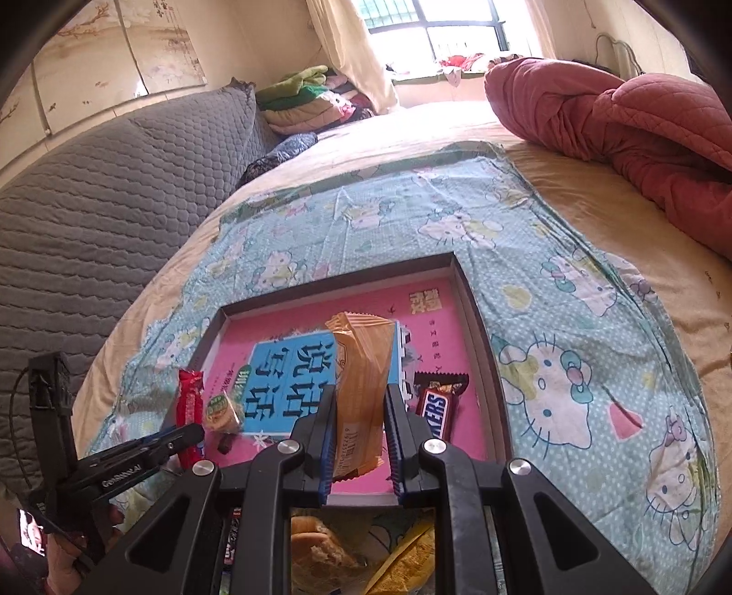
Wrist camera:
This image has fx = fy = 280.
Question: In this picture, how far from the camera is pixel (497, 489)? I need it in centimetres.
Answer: Around 6.3 cm

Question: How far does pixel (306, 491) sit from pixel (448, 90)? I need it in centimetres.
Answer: Around 296.8 cm

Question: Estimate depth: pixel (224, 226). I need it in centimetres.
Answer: Around 62.9 cm

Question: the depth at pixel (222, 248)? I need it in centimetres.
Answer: Around 56.1 cm

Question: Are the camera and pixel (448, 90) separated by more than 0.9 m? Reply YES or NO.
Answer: YES

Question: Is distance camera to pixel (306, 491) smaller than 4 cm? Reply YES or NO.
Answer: NO

